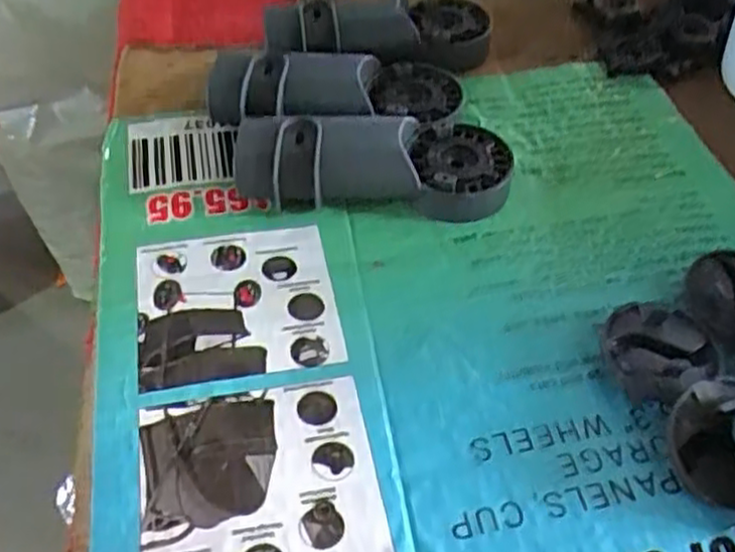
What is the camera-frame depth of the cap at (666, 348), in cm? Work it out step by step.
Edges: (616, 308), (676, 400)
True size across the view ~ 5.5 cm
Size in pixels = sqrt((676 - 616)**2 + (400 - 308)**2) = 110 px
Focal length ~ 760 px
Distance = focal length * true size / size in pixels = 760 * 5.5 / 110 = 38.0 cm
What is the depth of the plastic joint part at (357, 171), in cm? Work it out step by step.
Edges: (234, 154), (511, 176)
True size across the view ~ 16.7 cm
Size in pixels = sqrt((511 - 234)**2 + (176 - 154)**2) = 278 px
Distance = focal length * true size / size in pixels = 760 * 16.7 / 278 = 45.7 cm
